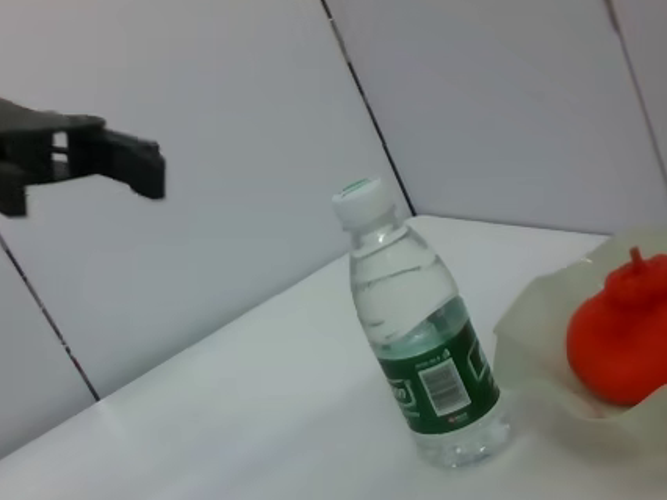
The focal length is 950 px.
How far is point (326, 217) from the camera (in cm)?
103.7
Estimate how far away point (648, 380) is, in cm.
52.6
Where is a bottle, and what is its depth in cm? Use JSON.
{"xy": [423, 351], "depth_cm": 53.4}
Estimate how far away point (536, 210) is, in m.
0.852
